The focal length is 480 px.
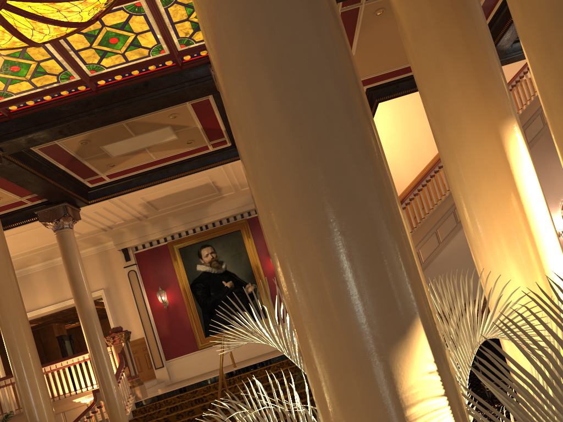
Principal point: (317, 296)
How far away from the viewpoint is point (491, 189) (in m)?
1.94

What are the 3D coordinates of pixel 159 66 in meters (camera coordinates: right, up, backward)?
(-2.32, 3.26, -6.80)

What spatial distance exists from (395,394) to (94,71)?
7111 millimetres

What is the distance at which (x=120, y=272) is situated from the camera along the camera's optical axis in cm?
1485

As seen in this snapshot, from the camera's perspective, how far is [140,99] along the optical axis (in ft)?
23.0

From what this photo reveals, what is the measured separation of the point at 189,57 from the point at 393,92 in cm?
455

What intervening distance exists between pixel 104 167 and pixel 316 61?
31.4 ft

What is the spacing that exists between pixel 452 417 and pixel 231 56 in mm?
976

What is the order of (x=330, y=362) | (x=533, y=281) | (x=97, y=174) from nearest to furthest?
(x=330, y=362)
(x=533, y=281)
(x=97, y=174)

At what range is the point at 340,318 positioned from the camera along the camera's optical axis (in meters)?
1.05

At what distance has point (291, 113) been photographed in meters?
1.06

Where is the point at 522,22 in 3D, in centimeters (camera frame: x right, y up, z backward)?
(54, 74, -129)

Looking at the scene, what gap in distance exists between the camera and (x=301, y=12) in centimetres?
108

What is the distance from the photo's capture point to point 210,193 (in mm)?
13353

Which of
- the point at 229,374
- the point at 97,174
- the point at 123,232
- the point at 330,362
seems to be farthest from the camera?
the point at 123,232

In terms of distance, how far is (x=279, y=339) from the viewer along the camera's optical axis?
1.62 meters

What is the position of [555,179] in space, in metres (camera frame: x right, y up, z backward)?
(7.63, 3.80, -15.53)

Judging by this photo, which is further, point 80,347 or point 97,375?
point 80,347

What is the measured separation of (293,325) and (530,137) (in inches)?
485

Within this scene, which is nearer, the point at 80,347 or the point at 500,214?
the point at 500,214

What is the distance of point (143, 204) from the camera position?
41.0ft

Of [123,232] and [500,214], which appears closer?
[500,214]

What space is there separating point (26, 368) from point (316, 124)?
685cm
